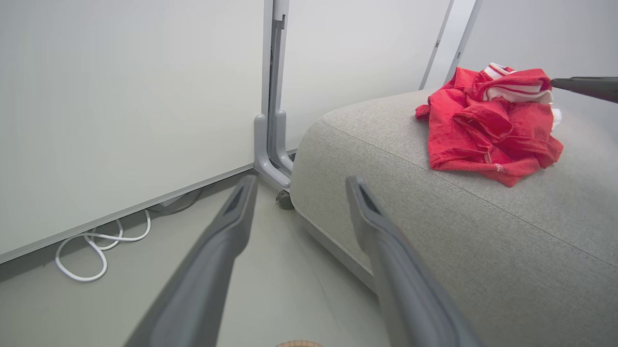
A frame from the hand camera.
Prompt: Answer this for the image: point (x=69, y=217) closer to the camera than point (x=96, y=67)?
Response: No.

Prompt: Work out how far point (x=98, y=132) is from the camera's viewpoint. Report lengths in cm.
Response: 43.5cm.

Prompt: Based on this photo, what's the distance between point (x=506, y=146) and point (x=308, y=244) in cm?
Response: 46.2cm.

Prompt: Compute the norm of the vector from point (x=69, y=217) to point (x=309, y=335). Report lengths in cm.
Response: 53.8cm.

